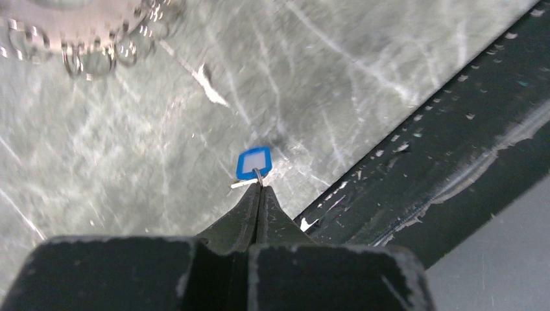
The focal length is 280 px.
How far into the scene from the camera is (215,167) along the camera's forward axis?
219 millimetres

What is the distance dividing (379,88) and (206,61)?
0.414 ft

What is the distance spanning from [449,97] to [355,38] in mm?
85

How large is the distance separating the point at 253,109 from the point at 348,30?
86 mm

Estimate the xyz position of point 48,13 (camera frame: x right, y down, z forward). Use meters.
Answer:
(-0.148, -0.095, 0.182)

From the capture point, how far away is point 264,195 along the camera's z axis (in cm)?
12.4

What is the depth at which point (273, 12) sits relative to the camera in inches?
7.41

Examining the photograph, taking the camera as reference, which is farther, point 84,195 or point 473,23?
point 84,195

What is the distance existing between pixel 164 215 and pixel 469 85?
10.14 inches

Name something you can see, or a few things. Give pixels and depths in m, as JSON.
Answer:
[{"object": "worktop", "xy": [363, 85], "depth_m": 0.204}, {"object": "blue key", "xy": [253, 162], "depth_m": 0.179}]

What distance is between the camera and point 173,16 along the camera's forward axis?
0.186 m

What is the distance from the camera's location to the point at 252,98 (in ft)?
0.670

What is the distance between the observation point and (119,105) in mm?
202

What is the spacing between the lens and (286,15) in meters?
0.189

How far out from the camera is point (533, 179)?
8.91 inches

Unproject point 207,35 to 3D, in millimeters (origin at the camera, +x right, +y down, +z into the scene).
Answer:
(-45, -83, 191)

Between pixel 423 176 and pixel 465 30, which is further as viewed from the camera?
pixel 423 176

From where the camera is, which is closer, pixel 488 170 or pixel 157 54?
pixel 157 54
